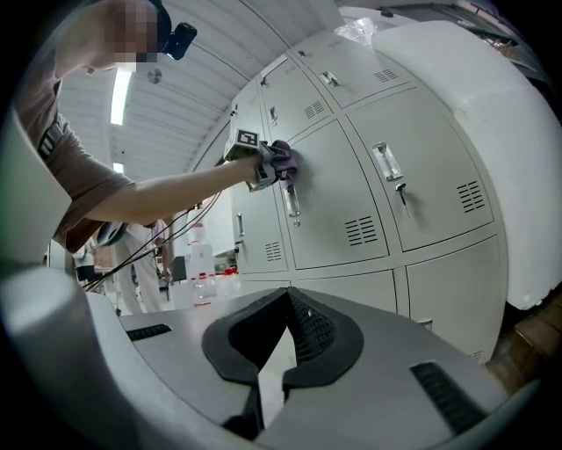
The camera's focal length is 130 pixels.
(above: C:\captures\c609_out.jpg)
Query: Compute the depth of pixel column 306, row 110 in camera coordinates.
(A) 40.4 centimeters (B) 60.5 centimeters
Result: (A)
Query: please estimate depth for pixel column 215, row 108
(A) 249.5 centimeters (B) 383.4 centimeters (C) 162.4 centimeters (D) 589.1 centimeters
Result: (C)
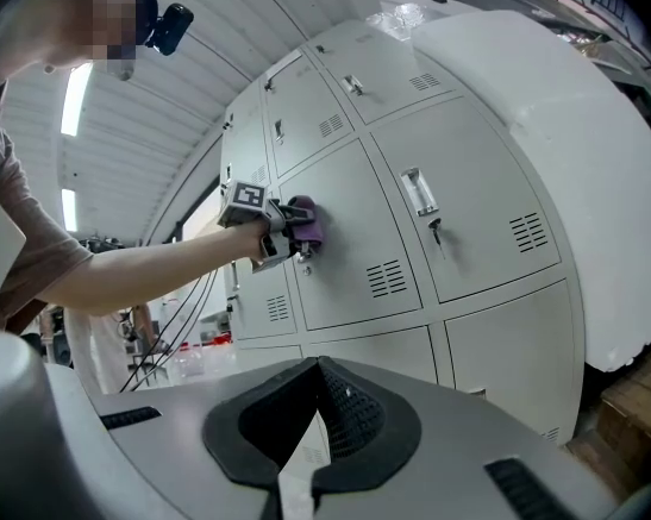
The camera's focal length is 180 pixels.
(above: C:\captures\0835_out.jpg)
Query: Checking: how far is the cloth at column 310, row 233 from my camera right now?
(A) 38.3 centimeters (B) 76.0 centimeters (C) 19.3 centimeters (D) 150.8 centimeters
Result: (A)
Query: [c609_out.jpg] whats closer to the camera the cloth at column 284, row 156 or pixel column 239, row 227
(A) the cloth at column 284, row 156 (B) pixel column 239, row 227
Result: (A)
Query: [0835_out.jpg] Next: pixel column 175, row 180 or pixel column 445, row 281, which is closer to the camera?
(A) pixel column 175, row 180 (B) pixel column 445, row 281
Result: (B)
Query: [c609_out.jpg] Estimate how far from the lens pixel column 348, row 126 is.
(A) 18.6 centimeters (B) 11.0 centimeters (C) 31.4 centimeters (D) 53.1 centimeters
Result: (C)
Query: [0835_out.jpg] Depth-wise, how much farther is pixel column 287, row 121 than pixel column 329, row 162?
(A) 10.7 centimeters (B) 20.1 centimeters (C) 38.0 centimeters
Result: (A)
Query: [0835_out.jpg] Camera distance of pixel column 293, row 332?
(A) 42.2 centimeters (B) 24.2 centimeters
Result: (A)
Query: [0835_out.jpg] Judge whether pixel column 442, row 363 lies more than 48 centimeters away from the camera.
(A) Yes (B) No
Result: (B)
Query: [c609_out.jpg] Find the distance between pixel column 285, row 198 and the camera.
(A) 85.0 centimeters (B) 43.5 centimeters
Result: (B)
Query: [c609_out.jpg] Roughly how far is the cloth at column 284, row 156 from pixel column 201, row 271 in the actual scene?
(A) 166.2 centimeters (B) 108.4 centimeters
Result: (A)
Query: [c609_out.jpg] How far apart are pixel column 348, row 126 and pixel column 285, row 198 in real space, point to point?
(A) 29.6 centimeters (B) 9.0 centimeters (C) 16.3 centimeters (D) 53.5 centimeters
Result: (A)
